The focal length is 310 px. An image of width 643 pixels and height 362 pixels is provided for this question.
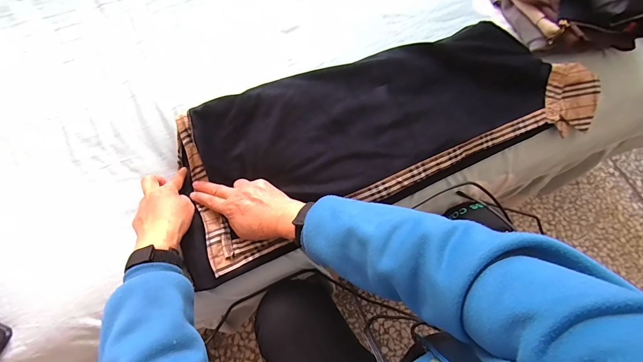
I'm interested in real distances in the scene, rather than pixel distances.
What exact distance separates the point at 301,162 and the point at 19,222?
0.429 m

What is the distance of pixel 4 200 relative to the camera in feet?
1.571

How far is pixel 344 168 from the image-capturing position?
0.468m

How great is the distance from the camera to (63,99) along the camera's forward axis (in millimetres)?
521

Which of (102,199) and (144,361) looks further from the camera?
(102,199)

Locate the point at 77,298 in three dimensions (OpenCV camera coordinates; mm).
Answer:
(-338, 162, 431)

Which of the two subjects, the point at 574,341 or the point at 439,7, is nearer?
the point at 574,341

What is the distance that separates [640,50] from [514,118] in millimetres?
339

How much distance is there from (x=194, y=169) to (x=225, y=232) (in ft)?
0.373

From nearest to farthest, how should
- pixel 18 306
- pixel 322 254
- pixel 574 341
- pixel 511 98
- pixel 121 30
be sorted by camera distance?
pixel 574 341, pixel 322 254, pixel 18 306, pixel 511 98, pixel 121 30

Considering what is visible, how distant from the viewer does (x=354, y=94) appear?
1.591 feet

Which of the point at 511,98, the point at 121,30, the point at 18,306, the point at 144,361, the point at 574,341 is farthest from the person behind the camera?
the point at 121,30

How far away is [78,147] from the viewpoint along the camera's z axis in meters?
0.503

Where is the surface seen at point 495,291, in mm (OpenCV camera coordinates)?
(138, 88, 248)

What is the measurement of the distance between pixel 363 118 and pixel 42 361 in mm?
563

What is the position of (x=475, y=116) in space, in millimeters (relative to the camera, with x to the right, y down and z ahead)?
(250, -104, 505)

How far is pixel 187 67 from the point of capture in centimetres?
56.4

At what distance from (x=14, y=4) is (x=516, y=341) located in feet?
3.098

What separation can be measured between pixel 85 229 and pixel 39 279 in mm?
83

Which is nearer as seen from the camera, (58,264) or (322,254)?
(322,254)

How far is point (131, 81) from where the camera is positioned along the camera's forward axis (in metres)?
0.537

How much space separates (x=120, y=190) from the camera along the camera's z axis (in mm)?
480

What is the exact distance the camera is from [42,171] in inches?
19.47
